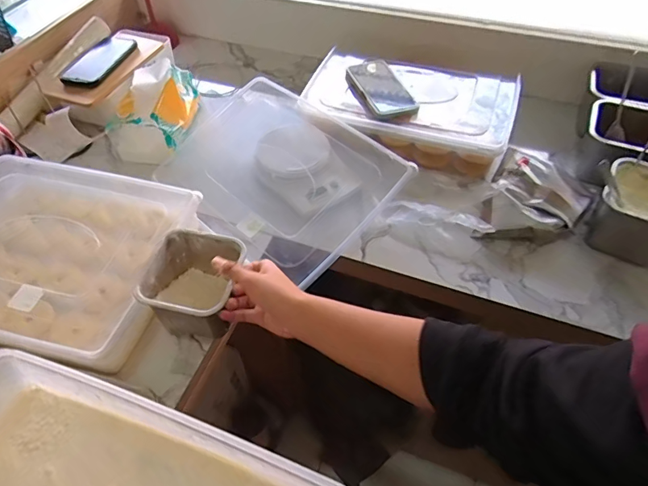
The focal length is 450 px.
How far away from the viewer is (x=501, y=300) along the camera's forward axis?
62.4 centimetres

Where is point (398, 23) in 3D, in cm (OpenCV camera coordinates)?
(14.1, -42.1, 88.1)

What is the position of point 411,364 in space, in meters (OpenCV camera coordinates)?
(0.082, 0.116, 0.429)

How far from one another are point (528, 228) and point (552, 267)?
0.06m

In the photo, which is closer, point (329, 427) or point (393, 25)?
point (393, 25)

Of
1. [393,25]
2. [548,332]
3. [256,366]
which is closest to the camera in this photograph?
[548,332]

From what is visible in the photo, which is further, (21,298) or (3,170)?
(3,170)

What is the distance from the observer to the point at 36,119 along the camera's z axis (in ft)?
2.69

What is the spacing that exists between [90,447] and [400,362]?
0.30 metres

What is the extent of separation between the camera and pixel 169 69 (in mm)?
812

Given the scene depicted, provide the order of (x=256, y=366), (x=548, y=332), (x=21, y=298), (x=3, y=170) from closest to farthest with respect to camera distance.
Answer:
(x=21, y=298) < (x=548, y=332) < (x=3, y=170) < (x=256, y=366)

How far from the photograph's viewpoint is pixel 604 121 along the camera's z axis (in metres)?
0.78

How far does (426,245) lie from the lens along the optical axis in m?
0.68

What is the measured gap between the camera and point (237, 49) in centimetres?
103.4

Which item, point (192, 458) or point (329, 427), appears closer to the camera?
point (192, 458)

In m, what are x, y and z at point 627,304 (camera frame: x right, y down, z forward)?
(0.398, 0.082, 0.615)

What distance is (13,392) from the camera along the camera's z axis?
413 millimetres

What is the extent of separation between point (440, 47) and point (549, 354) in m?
0.76

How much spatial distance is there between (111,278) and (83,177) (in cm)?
19.4

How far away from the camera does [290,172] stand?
2.391 feet

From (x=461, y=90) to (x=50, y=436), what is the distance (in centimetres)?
79.6

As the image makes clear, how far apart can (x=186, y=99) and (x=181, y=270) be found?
0.37m

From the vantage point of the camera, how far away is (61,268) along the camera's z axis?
0.63 meters
